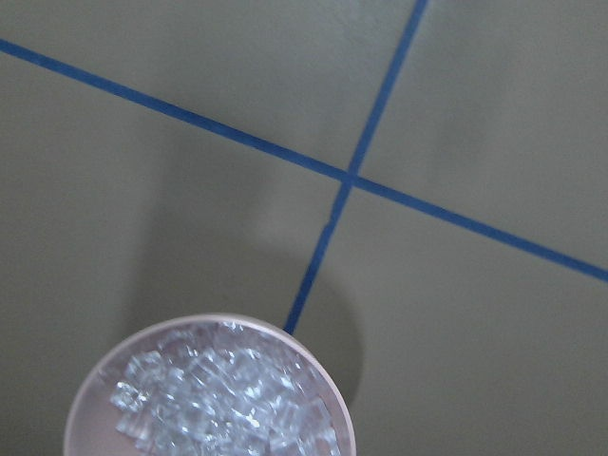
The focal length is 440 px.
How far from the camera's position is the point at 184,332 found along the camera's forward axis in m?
0.349

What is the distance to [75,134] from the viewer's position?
38.5cm

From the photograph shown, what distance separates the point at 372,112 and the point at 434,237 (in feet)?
0.406

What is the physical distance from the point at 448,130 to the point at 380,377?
22.9 centimetres

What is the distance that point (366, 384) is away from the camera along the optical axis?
0.398 m

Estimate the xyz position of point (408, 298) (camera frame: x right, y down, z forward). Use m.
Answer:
(0.093, 0.065, 0.394)

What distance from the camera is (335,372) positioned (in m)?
0.398

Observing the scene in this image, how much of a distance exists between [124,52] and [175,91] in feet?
0.179

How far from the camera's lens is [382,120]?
15.17 inches

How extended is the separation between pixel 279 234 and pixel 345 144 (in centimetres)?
9.8

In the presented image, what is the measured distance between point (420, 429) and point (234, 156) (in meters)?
0.299

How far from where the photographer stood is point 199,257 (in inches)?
15.38

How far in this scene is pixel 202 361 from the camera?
0.347 meters

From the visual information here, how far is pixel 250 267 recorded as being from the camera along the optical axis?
392 millimetres

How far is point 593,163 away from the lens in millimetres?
389

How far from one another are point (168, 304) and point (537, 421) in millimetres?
352

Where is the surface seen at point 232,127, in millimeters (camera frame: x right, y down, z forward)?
(-64, -87, 385)

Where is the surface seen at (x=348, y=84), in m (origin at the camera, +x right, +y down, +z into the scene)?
(0.037, -0.124, 0.384)
